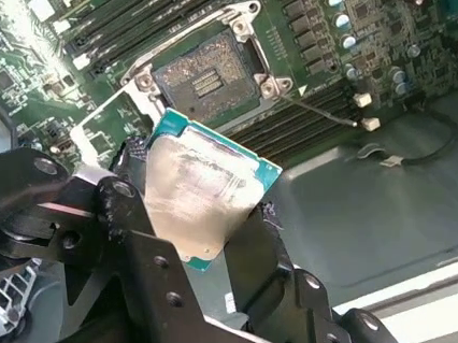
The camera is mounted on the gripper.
Given the motherboard at (289,57), is the chip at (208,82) left or right of it in the image?
=> left
Is the chip too wide to be grasped by fingers that can open only to 12 cm? Write 1 for yes and 0 for no.
=> 0
